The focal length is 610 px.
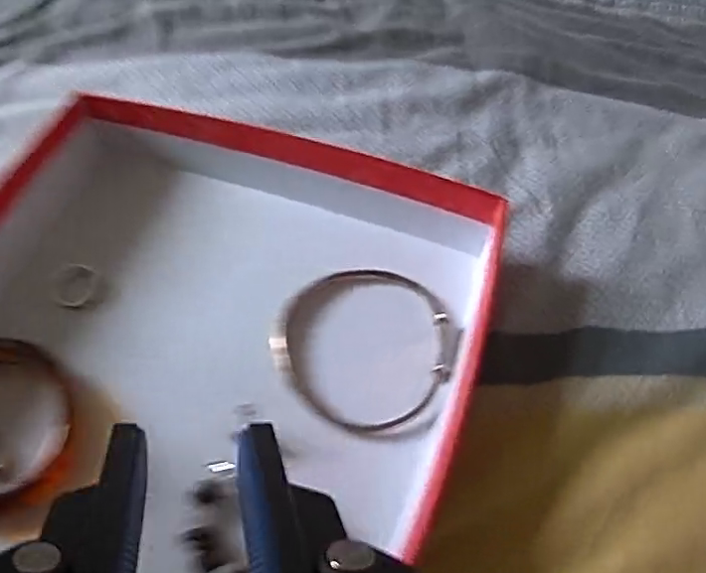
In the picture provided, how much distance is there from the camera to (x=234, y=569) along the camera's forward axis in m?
0.19

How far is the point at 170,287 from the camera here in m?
0.25

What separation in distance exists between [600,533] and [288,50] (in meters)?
0.31

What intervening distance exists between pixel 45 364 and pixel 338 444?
0.12 m

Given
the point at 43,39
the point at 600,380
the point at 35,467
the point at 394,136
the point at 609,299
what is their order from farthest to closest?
the point at 43,39 → the point at 394,136 → the point at 609,299 → the point at 600,380 → the point at 35,467

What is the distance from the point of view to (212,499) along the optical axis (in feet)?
0.66

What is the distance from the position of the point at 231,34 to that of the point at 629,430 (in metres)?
0.33

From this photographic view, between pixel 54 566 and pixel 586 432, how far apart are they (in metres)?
0.20

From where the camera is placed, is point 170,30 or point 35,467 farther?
point 170,30

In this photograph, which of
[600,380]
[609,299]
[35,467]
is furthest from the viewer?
[609,299]

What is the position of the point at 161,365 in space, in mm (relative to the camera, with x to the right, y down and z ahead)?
(-74, 31, 229)

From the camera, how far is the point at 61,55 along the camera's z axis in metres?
0.35

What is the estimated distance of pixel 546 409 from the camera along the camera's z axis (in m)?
0.23

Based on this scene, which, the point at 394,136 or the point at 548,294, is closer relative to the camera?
the point at 548,294

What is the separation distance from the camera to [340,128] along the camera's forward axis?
0.31 metres

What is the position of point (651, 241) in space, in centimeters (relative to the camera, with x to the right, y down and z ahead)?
(15.3, -2.1, 28.2)

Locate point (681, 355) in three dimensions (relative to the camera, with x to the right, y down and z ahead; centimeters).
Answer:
(14.7, 2.9, 24.0)

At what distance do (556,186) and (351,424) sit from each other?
167 millimetres

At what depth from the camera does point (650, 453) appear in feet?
0.70

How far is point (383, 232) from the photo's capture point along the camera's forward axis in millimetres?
270

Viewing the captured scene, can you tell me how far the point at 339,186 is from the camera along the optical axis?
0.26 meters

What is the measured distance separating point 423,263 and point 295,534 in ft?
0.61
